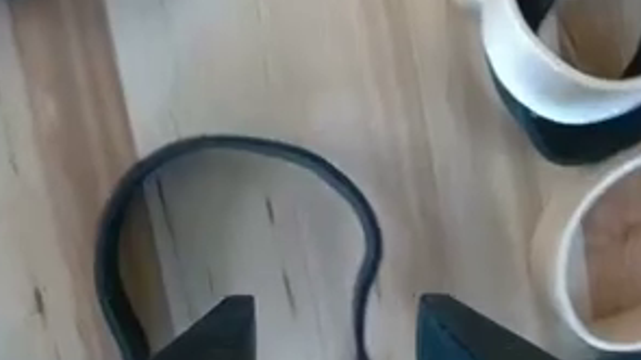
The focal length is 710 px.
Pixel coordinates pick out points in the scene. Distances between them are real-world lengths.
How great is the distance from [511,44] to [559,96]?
1.2cm

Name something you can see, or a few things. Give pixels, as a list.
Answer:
- thin black band [233,235]

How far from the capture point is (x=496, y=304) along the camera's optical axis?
0.490 ft

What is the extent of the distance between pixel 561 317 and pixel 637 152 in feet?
0.112

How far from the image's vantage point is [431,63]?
0.143m

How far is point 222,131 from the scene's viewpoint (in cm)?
13.8

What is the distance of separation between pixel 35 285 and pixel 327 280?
5.8cm

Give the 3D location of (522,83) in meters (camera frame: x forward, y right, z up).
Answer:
(0.120, 0.033, 0.016)

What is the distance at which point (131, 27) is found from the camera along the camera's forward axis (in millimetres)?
134

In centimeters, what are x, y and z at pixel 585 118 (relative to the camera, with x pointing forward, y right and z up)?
(11.8, 4.3, 1.0)

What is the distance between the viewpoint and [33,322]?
136mm

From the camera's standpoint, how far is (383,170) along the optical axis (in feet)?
0.470

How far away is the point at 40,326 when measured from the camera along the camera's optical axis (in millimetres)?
136

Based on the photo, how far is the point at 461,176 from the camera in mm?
146

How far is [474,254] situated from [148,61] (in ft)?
0.251
